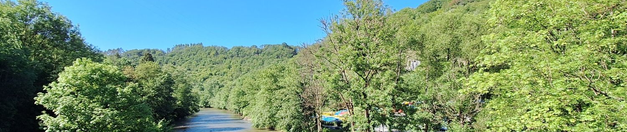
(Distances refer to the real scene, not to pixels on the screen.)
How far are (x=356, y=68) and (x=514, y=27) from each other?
19.3 ft

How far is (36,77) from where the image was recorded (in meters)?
16.8

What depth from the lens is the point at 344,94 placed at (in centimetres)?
1332

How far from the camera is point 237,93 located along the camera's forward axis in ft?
192

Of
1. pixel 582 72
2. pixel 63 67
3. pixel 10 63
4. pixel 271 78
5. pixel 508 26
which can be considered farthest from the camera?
pixel 271 78

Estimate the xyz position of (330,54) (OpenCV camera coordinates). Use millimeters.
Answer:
(746, -522, 14350)

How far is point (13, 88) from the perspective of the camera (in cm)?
1569

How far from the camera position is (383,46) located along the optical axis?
525 inches

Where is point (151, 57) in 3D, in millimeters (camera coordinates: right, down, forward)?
(-41085, -2203, 77785)

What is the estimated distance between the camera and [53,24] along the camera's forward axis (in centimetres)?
2447

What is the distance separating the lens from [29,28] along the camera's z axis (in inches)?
901

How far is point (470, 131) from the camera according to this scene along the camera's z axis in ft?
58.1

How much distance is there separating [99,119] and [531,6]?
16.1m

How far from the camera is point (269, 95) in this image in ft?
106

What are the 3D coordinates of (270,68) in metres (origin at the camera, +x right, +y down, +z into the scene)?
(-6.32, 0.38, 45.59)

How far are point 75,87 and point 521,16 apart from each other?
17.0 m

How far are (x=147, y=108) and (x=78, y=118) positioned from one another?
4092 millimetres

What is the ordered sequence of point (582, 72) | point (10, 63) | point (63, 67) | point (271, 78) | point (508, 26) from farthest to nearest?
1. point (271, 78)
2. point (63, 67)
3. point (10, 63)
4. point (508, 26)
5. point (582, 72)

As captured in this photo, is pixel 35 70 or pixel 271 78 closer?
pixel 35 70

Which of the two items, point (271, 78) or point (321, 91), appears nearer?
point (321, 91)

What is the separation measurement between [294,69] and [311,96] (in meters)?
4.36

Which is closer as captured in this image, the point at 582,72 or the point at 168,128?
the point at 582,72

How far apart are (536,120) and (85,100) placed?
630 inches
